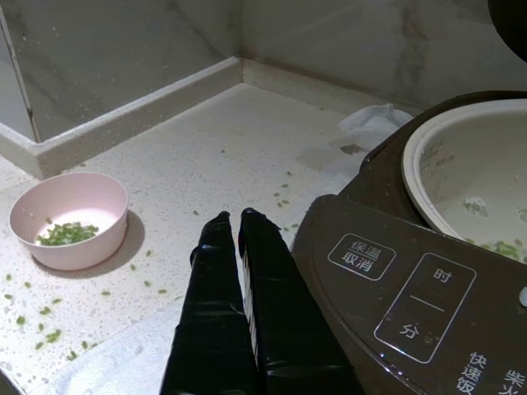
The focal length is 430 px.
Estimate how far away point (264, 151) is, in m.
0.59
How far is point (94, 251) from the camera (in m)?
0.41
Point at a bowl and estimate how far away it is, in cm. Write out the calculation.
Location: (78, 197)
Edge pixels: (9, 221), (126, 221)
Apparent span = 126 − 9 = 117 px
Actual span ≈ 12.1 cm
Depth = focal length × actual span ÷ apparent span = 430 × 12.1 ÷ 117 = 44.5 cm
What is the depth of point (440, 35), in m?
0.54
